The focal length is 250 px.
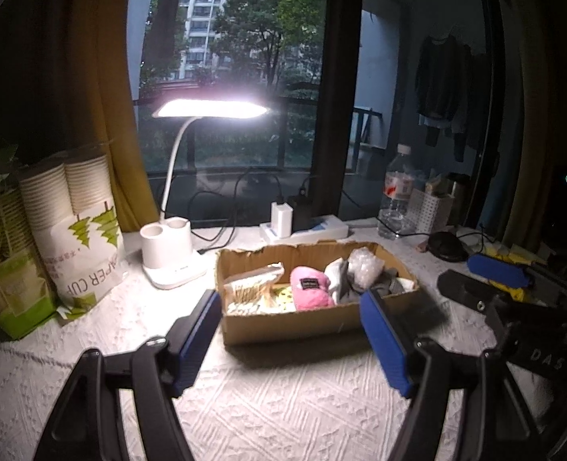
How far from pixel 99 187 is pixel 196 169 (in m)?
0.30

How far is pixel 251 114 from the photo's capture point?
303 millimetres

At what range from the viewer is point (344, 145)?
582 mm

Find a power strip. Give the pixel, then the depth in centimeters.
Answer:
(302, 225), 49.9 centimeters

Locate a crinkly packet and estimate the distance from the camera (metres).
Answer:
[250,289], 0.300 metres

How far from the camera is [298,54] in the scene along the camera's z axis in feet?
1.63

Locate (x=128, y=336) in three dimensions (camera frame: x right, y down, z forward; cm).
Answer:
(-20.0, 13.5, 24.9)

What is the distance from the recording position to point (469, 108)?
43.54 inches

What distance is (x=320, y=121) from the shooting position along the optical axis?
1.898 ft

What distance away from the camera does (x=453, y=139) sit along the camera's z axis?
1348 millimetres

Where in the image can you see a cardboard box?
(299, 326)

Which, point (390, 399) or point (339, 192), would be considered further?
point (339, 192)

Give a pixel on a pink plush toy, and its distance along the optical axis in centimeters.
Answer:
(311, 288), 29.3 centimeters

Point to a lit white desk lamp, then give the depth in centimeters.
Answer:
(172, 262), 38.1 centimeters

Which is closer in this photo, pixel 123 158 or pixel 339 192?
pixel 123 158

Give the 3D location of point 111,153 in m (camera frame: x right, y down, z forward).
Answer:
(-0.321, -0.142, 0.357)

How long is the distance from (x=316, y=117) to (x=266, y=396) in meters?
0.61

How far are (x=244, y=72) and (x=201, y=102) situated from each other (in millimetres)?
374

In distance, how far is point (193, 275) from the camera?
37.1 cm

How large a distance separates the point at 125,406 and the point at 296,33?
763mm

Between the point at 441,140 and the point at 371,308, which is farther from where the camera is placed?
the point at 441,140

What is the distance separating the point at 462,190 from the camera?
1.823ft
